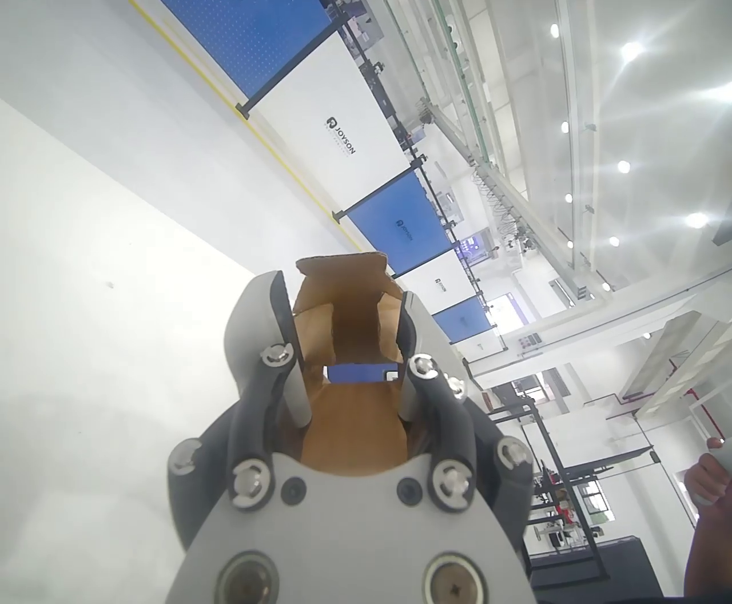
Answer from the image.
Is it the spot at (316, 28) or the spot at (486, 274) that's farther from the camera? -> The spot at (486, 274)
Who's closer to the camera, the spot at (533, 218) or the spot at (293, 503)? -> The spot at (293, 503)
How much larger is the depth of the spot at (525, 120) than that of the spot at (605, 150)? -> About 0.9 m
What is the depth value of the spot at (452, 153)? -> About 5.2 m
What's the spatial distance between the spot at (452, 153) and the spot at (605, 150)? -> About 2.4 m
